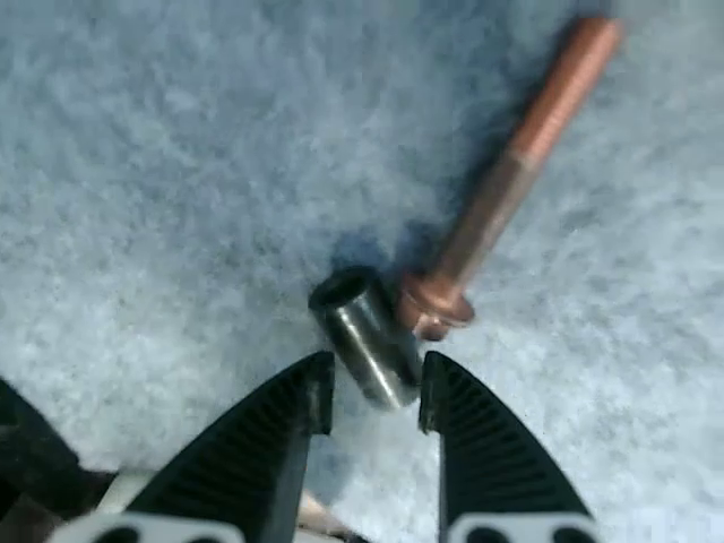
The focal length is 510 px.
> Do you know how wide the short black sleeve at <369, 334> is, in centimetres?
1.7 centimetres.
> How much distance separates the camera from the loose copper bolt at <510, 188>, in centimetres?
11.1 centimetres.
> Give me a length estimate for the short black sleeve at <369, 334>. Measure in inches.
1.5 inches.
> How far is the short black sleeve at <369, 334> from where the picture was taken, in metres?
0.117 metres.
